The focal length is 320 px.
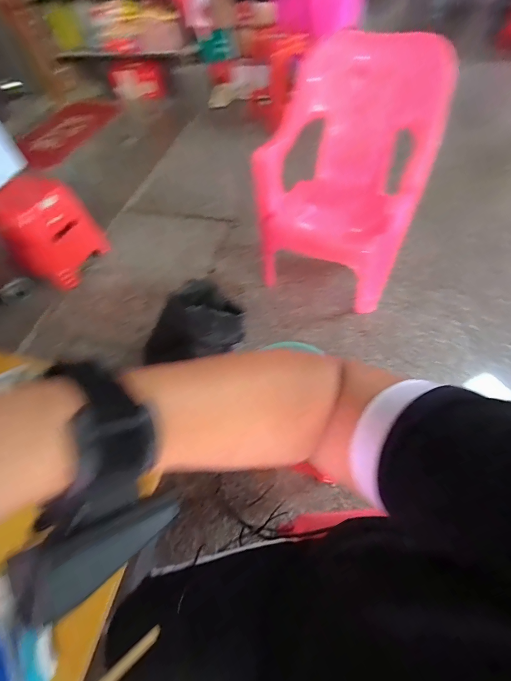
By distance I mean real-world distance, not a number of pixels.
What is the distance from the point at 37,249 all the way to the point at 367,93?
1246 millimetres

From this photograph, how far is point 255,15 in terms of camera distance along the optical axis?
1684mm

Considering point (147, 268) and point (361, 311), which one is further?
point (147, 268)

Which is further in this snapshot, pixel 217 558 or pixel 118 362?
pixel 118 362

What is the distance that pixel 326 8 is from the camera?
1.422 metres

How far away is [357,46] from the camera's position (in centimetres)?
92.4

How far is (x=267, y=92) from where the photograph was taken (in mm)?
1939

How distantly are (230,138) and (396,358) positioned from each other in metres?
1.333

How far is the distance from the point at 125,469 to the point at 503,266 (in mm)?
1540

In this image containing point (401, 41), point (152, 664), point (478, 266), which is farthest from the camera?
point (478, 266)

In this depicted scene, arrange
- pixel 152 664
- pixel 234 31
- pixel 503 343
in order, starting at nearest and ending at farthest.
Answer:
pixel 152 664 < pixel 503 343 < pixel 234 31

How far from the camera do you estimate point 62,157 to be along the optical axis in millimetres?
1857

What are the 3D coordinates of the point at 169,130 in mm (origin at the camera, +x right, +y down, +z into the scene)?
(-527, -1291, 1940)

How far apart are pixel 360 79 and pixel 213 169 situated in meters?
0.928

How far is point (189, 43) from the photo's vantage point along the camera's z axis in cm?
189.8

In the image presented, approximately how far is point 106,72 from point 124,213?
1.112 meters

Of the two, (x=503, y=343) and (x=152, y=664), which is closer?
(x=152, y=664)

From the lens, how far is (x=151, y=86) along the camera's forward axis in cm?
205.4

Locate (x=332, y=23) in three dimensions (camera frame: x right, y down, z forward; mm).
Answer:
(348, -1442, 1433)

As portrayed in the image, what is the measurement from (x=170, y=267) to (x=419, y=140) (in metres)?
1.013

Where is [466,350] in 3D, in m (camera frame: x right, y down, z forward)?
(0.693, 0.032, 1.037)

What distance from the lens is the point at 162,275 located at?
138.6 cm

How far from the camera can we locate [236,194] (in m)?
1.733
